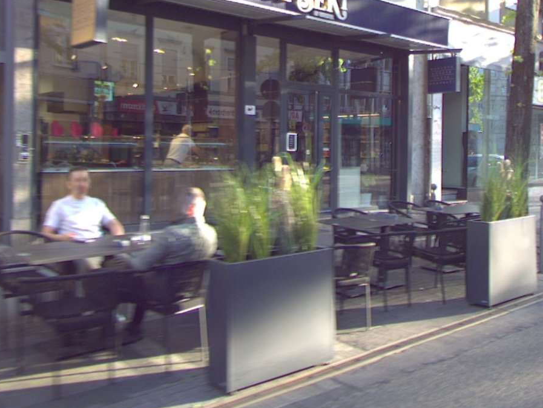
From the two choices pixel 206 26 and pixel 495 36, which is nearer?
pixel 206 26

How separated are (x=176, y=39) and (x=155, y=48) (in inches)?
23.9

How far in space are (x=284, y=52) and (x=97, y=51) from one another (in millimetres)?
4163

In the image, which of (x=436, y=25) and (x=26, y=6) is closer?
(x=26, y=6)

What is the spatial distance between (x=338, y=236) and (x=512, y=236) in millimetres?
1957

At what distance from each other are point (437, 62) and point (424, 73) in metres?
0.98

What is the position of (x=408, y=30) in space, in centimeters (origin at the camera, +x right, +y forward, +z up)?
(265, 1159, 326)

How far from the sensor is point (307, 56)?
1402cm

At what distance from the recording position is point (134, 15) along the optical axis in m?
9.56

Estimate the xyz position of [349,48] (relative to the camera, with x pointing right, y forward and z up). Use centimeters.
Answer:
(170, 1294, 325)

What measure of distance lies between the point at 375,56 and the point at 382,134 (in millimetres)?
1833

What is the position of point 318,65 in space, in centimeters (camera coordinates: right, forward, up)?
(122, 1552, 349)

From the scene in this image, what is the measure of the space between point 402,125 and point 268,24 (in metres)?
4.36

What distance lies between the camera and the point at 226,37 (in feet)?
35.1

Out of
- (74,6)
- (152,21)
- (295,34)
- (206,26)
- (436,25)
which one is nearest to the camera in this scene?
(74,6)

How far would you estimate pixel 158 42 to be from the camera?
10.7m

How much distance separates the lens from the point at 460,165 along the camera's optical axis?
17039 millimetres

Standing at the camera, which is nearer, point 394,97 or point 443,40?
point 443,40

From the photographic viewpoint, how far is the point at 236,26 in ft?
33.9

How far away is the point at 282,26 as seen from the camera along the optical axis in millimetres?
11031

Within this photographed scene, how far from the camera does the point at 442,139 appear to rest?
14129 mm

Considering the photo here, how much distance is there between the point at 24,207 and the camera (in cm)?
792

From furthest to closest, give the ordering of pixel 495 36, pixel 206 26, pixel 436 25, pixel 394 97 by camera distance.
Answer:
pixel 495 36
pixel 394 97
pixel 436 25
pixel 206 26
